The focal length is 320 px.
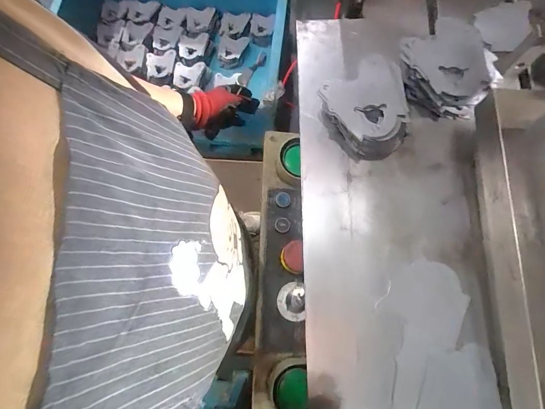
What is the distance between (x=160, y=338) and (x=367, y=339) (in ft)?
1.273

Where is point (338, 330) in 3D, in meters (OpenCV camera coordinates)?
(0.110, 0.208, 0.533)

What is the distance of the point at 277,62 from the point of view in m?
1.592

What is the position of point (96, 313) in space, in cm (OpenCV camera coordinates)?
(-11.1, 6.9, 20.3)

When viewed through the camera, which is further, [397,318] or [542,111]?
[397,318]

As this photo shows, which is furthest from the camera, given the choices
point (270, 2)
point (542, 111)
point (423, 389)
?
point (270, 2)

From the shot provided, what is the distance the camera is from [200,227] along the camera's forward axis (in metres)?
0.291

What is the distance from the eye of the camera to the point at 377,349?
50.8cm

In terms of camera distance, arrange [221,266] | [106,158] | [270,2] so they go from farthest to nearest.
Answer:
[270,2], [221,266], [106,158]

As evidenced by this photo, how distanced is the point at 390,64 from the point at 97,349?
23.22 inches

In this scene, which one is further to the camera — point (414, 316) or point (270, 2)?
point (270, 2)

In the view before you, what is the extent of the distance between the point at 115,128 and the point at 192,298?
14.6 centimetres

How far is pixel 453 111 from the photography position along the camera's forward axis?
1.862ft

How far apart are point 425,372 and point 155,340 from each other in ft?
1.402

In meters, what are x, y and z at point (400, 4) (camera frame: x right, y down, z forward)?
(0.262, -0.410, 0.661)

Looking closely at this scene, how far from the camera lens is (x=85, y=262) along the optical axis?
20.7 cm

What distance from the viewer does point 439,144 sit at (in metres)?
0.590

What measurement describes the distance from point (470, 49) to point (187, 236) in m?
0.577

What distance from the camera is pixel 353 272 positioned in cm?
54.9

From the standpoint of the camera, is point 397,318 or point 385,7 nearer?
point 397,318

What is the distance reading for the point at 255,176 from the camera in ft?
4.682

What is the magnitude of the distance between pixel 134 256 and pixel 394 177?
0.482 meters

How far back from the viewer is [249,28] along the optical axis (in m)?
1.580
